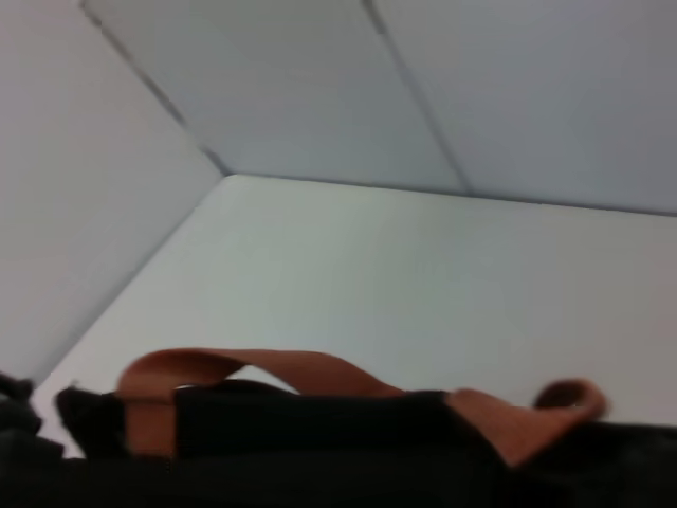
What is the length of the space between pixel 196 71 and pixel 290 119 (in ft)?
0.408

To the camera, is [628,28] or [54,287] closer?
[628,28]

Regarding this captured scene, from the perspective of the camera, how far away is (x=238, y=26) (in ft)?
1.839

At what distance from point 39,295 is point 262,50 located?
16.12 inches

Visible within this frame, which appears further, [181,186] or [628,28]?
[181,186]

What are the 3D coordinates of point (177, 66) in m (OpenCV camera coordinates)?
(-0.183, -0.206, 0.702)

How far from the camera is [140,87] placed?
0.795 metres

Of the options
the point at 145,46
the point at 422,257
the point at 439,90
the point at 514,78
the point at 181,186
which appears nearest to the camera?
the point at 514,78

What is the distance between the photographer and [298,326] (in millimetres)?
559

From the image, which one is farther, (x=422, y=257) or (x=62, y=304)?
(x=62, y=304)

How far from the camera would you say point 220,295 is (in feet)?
2.169

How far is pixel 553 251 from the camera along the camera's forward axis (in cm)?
46.3

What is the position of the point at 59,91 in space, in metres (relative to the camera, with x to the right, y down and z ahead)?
(-0.326, -0.187, 0.739)

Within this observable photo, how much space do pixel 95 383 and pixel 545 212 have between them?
1.587 ft

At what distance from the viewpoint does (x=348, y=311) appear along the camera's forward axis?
53.7 centimetres

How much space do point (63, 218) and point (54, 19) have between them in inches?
8.80

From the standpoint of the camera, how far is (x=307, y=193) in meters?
0.708

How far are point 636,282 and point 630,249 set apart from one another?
0.095 feet

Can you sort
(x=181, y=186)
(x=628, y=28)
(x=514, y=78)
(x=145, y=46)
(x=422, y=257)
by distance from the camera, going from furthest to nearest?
(x=181, y=186) > (x=145, y=46) > (x=422, y=257) > (x=514, y=78) > (x=628, y=28)

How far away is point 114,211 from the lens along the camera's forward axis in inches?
31.49

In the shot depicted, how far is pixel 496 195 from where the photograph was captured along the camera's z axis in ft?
1.739

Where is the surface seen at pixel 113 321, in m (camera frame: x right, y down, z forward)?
(-0.268, 0.076, 0.746)

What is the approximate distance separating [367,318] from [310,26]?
234 mm
